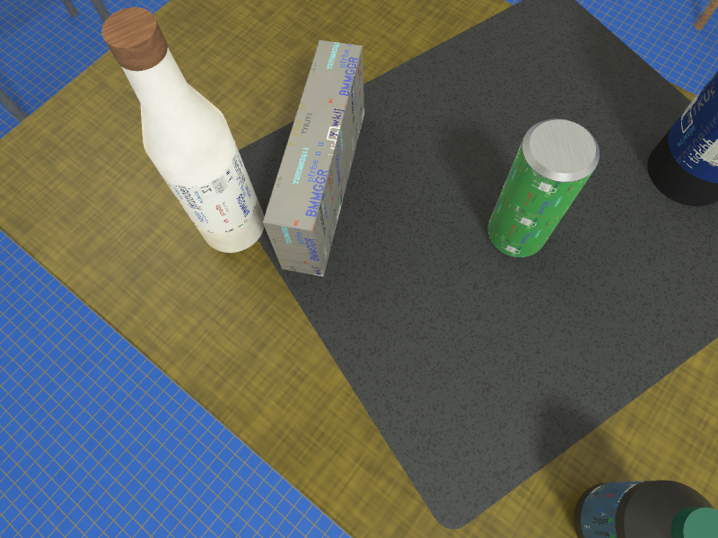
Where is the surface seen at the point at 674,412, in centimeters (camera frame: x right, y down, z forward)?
(25.3, 11.5, 42.7)

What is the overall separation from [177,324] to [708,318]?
0.46 m

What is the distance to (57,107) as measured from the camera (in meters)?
0.57

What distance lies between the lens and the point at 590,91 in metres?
0.55

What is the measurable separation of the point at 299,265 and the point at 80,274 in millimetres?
205

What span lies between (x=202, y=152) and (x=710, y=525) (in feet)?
1.22

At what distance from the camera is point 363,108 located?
539mm

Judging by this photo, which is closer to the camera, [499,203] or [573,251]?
[499,203]

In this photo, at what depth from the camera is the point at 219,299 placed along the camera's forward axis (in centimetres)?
47.6

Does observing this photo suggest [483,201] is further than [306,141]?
Yes

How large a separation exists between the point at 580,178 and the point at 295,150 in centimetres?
21.3

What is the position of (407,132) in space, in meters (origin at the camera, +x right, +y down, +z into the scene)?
(0.050, -0.139, 0.540)

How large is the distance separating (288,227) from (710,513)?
0.31m

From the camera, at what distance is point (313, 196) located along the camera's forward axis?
407mm

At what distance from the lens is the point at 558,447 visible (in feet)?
1.37

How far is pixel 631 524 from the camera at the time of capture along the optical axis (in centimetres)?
31.5

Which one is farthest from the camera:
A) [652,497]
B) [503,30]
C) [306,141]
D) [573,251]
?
[503,30]

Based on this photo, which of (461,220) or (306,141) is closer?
(306,141)

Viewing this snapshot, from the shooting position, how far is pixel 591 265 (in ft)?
1.57

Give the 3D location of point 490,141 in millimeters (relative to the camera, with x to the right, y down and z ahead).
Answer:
(131, -128, 532)

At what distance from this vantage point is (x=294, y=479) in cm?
41.6

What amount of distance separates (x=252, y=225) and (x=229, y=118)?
148mm

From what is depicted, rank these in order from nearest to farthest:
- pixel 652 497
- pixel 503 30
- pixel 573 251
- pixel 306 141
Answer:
pixel 652 497
pixel 306 141
pixel 573 251
pixel 503 30
